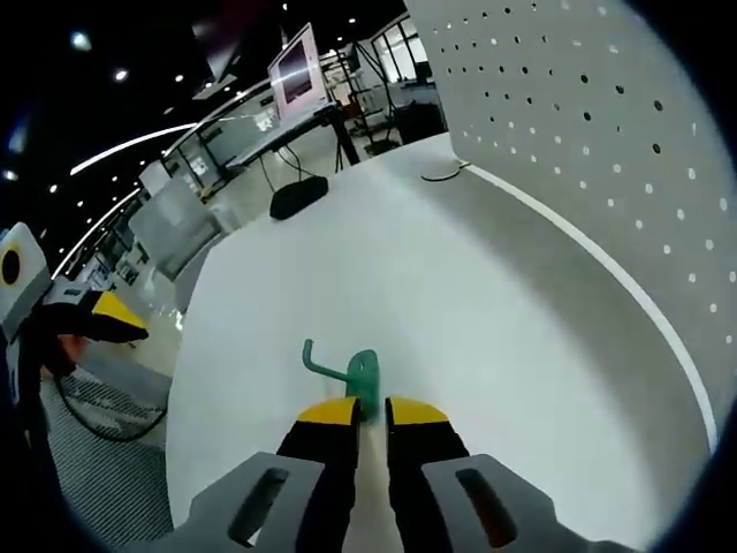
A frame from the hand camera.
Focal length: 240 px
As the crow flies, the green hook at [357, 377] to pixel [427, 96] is 2499 mm.
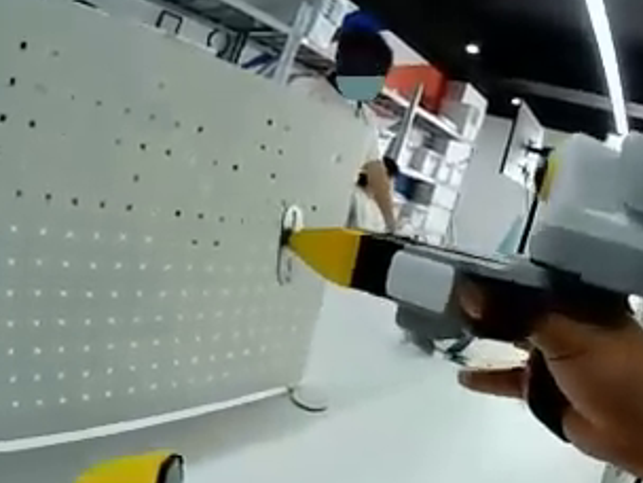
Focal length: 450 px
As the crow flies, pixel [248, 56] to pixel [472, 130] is 2784 mm.
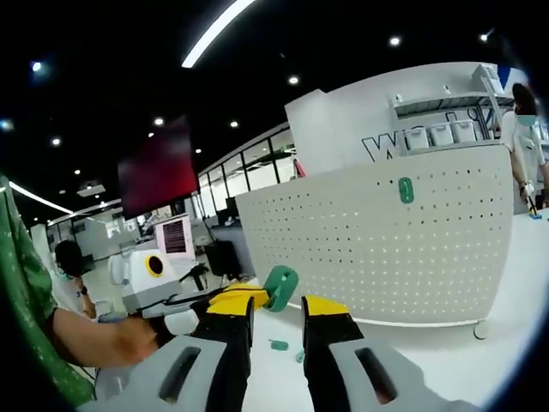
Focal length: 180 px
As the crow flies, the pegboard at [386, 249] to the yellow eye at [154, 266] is 373 mm.
